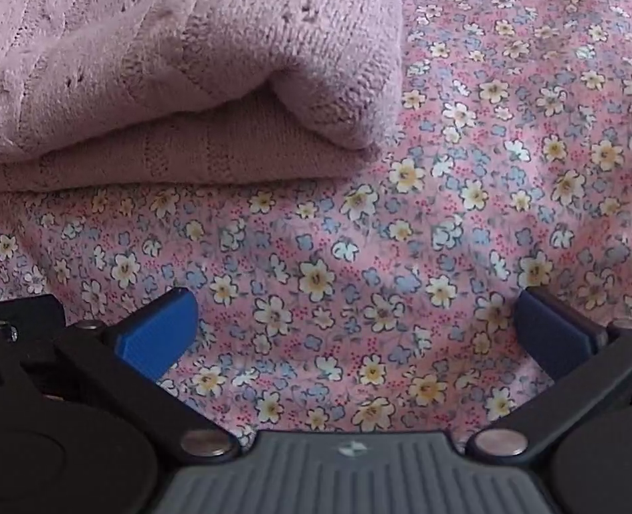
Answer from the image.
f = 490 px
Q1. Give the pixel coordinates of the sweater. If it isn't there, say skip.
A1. x=170, y=39

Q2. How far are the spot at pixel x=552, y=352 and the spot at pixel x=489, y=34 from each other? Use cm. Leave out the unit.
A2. 13.6

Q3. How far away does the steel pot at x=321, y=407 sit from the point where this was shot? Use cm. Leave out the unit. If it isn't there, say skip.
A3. skip

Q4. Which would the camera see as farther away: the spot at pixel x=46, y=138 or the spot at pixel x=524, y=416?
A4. spot at pixel x=46, y=138

